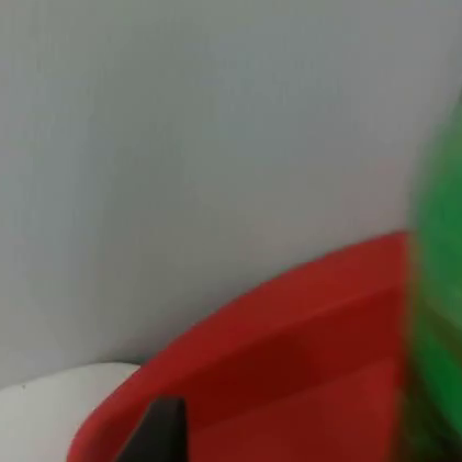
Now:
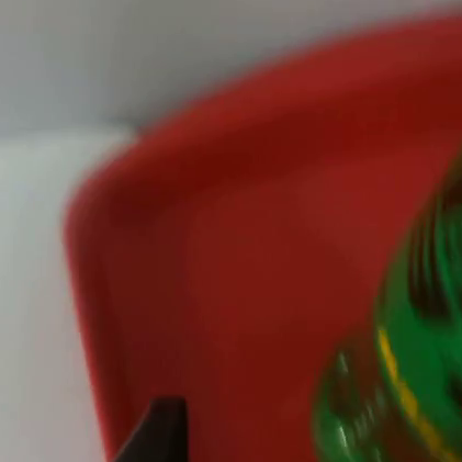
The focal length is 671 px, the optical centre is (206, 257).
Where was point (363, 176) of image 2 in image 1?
[362, 390]
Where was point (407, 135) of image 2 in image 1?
[398, 347]
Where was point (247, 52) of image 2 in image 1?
[239, 286]
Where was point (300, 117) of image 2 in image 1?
[295, 341]
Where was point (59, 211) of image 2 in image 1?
[60, 455]
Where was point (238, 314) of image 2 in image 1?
out of view
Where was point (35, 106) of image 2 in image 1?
[37, 355]
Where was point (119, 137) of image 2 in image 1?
[118, 372]
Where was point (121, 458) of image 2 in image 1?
on the gripper
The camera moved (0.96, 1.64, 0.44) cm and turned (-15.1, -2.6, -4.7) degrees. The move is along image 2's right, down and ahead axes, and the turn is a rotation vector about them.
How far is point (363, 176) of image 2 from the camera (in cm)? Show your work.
Same point in image 1: (362, 390)
Lens distortion: small
With the camera's turn undone = (362, 390) rotated by (15.1, 2.6, 4.7) degrees = (387, 225)
Parallax in y = 225 - 176 = 49 px
Pixels from centre = 225 - 257 = -32 px
Depth = (focal length * move down - pixels from centre * move ahead) / parallax = (671 * 1.64 - (-32) * 0.44) / 49 = (1100.44 - (-14.08)) / 49 = 1114.52 / 49 = 22.7 cm
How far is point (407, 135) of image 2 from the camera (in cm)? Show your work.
Same point in image 1: (398, 347)
Lens distortion: small
With the camera's turn undone = (398, 347) rotated by (15.1, 2.6, 4.7) degrees = (430, 186)
Parallax in y = 186 - 135 = 51 px
Pixels from centre = 186 - 257 = -71 px
Depth = (focal length * move down - pixels from centre * move ahead) / parallax = (671 * 1.64 - (-71) * 0.44) / 51 = (1100.44 - (-31.24)) / 51 = 1131.68 / 51 = 22.2 cm
